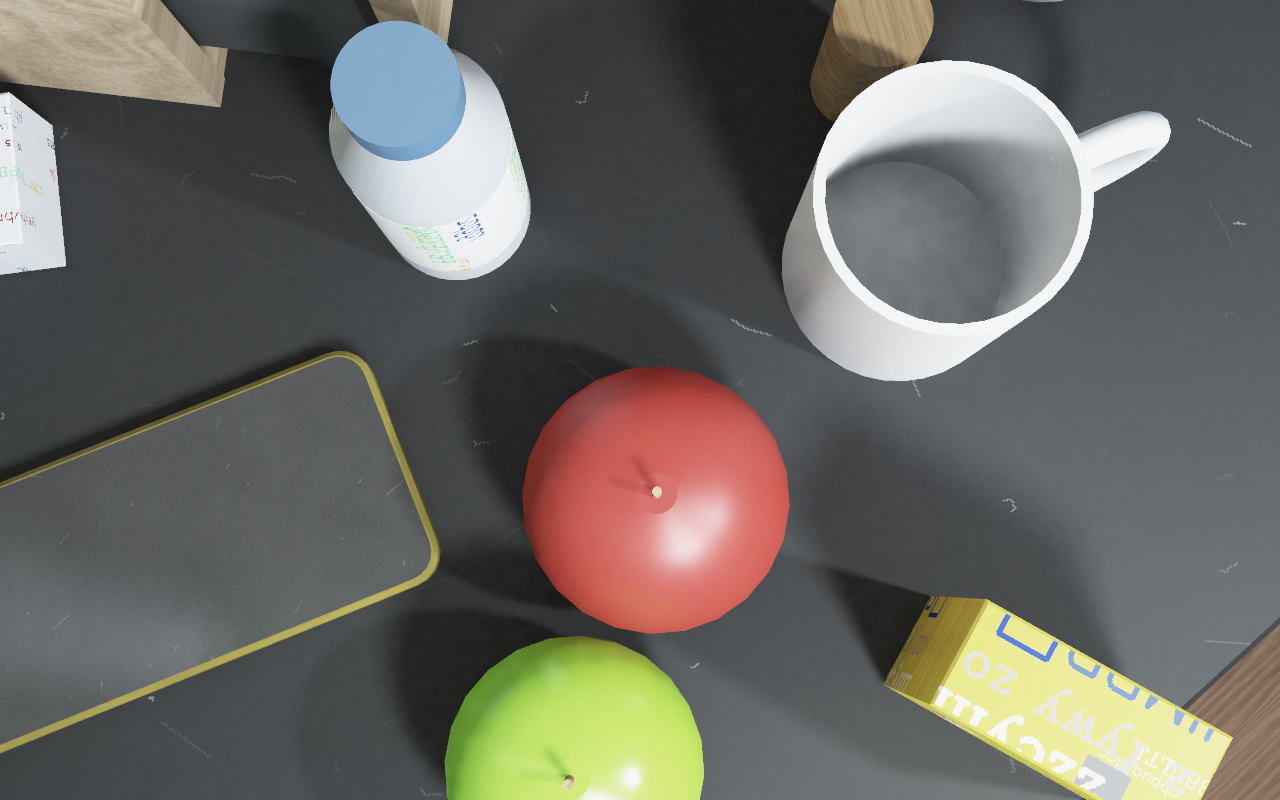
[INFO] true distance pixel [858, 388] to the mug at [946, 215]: 6 cm.
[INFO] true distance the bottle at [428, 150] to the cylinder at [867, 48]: 13 cm.
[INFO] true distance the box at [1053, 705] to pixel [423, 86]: 22 cm.
